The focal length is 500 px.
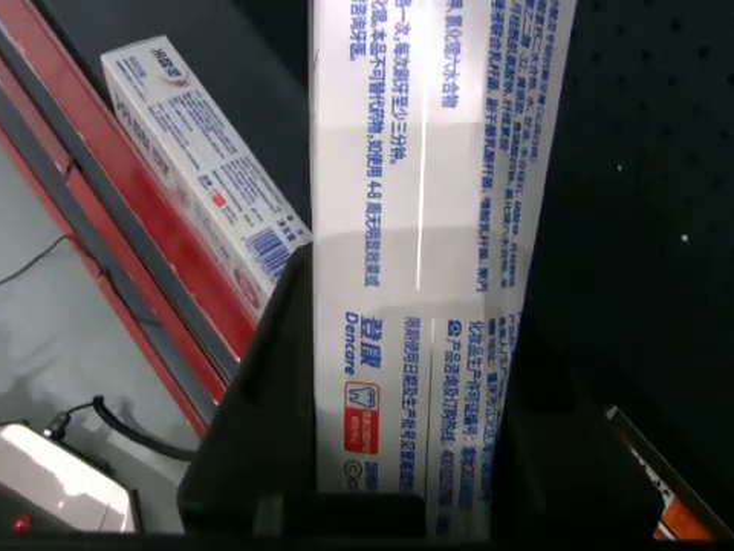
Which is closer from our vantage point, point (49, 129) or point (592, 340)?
point (592, 340)

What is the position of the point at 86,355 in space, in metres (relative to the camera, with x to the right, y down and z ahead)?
(-0.634, 0.181, 1.109)

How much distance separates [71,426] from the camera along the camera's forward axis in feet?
3.494

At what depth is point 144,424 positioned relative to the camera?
1.086 metres

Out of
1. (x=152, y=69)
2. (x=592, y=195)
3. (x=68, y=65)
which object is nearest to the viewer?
(x=152, y=69)

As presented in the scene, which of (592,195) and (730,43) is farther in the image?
(592,195)

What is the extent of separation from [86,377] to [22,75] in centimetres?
63.4

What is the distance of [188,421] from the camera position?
1.087 meters

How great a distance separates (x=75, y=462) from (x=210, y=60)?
0.774 m

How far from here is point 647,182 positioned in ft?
1.317

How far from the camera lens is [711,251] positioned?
390mm

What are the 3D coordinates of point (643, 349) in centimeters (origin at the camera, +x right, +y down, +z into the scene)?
(21.7, 5.9, 40.7)

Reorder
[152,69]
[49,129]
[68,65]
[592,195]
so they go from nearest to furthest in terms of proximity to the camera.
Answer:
[152,69]
[68,65]
[592,195]
[49,129]

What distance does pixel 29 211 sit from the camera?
3.819 ft

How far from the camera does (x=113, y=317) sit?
1.140 m

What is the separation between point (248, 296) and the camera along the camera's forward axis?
0.300 metres

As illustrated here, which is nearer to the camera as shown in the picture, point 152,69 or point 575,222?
point 152,69

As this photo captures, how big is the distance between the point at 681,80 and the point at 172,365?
991 millimetres

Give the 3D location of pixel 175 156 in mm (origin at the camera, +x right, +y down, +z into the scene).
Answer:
(-111, -68, 286)

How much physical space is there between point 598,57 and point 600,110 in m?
0.039

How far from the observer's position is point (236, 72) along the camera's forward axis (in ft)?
1.337

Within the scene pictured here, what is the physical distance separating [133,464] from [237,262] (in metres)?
0.975

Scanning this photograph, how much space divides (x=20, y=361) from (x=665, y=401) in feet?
3.996
